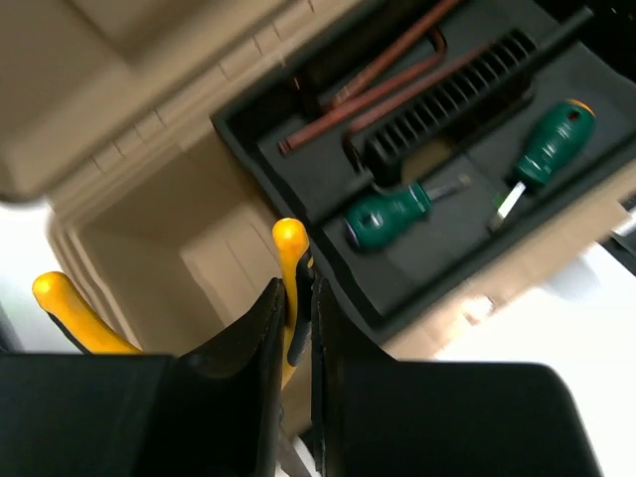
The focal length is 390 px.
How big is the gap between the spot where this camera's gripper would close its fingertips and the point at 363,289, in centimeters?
13.9

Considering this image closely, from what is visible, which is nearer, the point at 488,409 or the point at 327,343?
the point at 488,409

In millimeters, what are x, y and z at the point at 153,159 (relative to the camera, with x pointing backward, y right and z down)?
(-295, -125, -65)

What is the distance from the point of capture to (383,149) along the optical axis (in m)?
0.264

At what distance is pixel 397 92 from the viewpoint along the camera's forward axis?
31.3 centimetres

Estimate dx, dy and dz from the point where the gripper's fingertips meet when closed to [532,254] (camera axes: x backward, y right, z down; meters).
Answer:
(-0.082, 0.135, -0.010)

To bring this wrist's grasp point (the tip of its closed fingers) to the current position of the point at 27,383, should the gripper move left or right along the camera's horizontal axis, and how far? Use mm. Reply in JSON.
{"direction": "left", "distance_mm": 18}

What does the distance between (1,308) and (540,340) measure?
0.642 metres

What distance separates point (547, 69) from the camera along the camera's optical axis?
0.940ft

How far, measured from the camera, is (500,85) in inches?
9.99

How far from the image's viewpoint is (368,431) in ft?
0.098

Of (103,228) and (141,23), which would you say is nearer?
(141,23)

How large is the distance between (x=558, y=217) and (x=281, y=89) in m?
0.208

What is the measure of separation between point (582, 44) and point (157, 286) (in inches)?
15.69

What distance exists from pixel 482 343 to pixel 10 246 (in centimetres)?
60.0

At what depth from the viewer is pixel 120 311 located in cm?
28.8

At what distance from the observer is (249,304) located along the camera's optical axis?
1.435 feet

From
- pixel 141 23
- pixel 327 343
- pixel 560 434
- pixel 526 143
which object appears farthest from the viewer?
pixel 526 143

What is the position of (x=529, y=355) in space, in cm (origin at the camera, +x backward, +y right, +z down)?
(-37.9, 20.7, 10.9)

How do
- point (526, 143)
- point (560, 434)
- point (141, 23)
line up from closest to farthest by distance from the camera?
point (560, 434)
point (141, 23)
point (526, 143)

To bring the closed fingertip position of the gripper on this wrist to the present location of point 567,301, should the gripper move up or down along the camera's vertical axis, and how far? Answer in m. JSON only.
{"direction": "down", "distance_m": 0.040}

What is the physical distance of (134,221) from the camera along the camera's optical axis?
334mm

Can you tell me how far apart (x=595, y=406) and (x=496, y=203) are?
0.790 feet

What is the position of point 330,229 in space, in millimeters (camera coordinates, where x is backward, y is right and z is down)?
(-293, 9, -12)

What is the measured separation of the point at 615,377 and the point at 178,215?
0.439 metres

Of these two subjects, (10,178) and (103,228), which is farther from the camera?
(103,228)

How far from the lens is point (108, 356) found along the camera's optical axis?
34 millimetres
